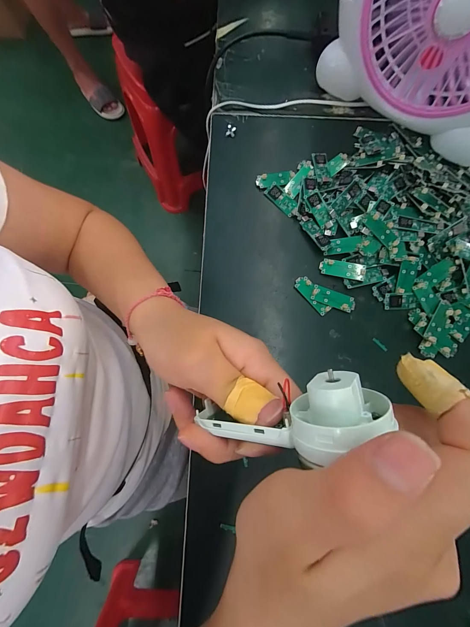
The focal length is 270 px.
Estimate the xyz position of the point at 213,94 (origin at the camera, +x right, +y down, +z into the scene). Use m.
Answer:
(-0.030, -0.315, 0.390)

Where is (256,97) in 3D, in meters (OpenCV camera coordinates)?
(0.030, -0.299, 0.375)

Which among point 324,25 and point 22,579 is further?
point 324,25

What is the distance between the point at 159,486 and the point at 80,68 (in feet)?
5.468

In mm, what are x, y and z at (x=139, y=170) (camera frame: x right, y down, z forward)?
(-459, -686, 1298)

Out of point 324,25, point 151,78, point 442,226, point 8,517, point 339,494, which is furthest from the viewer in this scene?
point 151,78

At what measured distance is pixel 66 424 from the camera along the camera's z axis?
0.175 metres

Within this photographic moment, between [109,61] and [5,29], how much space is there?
45.9cm

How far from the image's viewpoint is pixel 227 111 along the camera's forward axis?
1.252 feet

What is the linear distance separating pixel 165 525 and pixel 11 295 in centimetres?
102.8

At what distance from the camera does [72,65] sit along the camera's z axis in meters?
1.206

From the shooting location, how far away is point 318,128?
381mm

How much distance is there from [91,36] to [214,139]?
162.6 cm

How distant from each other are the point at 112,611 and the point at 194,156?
1391 mm

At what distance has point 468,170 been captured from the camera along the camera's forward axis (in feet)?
1.148

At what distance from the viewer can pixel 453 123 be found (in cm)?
31.4

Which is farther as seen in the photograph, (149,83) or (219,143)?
(149,83)

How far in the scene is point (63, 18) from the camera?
3.745ft

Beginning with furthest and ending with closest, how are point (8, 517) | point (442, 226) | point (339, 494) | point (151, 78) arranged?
1. point (151, 78)
2. point (442, 226)
3. point (8, 517)
4. point (339, 494)

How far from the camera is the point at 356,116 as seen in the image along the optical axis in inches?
15.03

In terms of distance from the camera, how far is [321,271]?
1.062ft

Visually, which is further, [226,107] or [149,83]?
[149,83]

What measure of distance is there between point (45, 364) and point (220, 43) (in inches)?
20.00
